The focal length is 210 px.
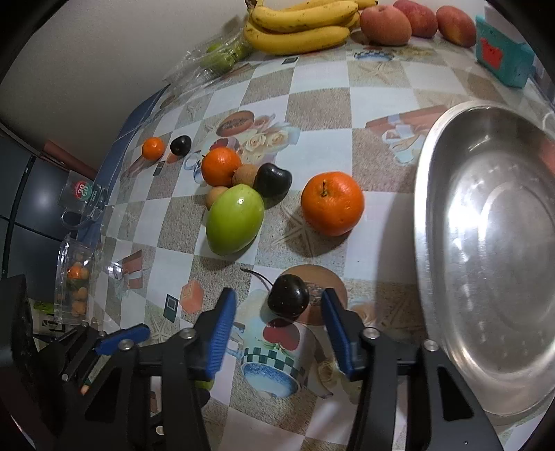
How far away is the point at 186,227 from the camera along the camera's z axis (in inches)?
7.88

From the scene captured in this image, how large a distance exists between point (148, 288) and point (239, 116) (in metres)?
0.223

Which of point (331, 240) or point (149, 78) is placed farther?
point (149, 78)

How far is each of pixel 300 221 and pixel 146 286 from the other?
0.608ft

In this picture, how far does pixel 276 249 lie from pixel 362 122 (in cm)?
12.9

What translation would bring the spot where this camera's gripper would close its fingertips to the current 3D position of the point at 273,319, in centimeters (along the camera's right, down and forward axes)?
(-0.3, 1.9, 0.9)

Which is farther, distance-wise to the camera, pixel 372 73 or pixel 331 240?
pixel 372 73

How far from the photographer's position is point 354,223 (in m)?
0.118

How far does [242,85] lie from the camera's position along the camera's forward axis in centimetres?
23.6

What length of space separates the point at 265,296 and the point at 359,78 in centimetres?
23.0

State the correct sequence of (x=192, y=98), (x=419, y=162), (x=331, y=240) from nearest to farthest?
(x=419, y=162) → (x=331, y=240) → (x=192, y=98)

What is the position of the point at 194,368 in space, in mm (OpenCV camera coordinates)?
(-30, 47, 62)

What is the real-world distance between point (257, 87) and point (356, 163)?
0.176 m

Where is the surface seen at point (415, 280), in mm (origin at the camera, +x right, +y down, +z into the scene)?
(85, 26, 109)

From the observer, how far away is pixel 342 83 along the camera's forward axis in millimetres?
170

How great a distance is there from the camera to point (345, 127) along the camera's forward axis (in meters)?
0.156

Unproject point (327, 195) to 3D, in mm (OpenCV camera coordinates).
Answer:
(28, -24, 114)

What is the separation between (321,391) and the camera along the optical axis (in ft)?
0.363

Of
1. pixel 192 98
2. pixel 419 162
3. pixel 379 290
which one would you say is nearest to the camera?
pixel 419 162

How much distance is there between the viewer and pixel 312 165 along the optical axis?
16.0cm

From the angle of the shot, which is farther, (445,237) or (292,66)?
(292,66)

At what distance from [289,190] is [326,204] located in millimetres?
55

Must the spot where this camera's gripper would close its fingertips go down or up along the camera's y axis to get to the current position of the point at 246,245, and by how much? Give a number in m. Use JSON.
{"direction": "up", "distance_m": 0.031}

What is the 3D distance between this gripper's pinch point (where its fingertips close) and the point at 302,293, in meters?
0.018

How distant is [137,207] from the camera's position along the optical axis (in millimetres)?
262

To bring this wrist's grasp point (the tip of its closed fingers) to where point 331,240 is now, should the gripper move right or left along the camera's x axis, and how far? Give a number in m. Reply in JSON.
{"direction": "right", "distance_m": 0.036}

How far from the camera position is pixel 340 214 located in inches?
4.43
